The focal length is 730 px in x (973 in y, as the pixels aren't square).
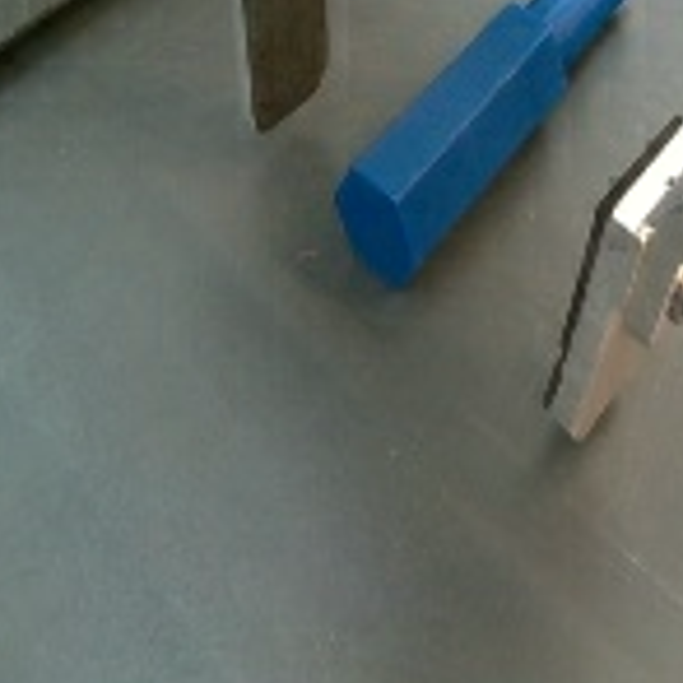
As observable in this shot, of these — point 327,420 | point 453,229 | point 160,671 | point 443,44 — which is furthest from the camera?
point 443,44

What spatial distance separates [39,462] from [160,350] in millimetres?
28

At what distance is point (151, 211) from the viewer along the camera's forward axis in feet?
0.548

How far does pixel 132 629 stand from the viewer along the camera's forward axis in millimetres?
122

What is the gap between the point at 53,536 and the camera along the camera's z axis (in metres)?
0.130

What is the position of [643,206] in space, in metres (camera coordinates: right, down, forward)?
(0.046, -0.015, 0.109)

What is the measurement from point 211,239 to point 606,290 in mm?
85

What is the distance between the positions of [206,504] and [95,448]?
0.024 m

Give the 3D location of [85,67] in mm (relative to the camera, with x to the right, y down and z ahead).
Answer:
(-66, -53, 193)

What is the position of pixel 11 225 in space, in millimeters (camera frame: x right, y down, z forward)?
(-74, -20, 167)

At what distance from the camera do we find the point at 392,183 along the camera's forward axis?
0.139 metres

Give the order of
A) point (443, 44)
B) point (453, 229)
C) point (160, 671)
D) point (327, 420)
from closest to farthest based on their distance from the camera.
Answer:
point (160, 671)
point (327, 420)
point (453, 229)
point (443, 44)

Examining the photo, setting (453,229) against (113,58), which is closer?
(453,229)

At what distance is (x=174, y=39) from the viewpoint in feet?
0.645

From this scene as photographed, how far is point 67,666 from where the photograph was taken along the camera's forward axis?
0.391ft

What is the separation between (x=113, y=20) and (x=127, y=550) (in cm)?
12.1

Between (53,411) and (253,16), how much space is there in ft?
0.246

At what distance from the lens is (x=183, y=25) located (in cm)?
19.9

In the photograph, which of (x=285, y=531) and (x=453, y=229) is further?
(x=453, y=229)

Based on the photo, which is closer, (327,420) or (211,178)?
(327,420)

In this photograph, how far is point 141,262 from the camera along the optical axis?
6.31 inches

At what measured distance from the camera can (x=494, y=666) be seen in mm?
116

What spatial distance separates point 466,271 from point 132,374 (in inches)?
2.77
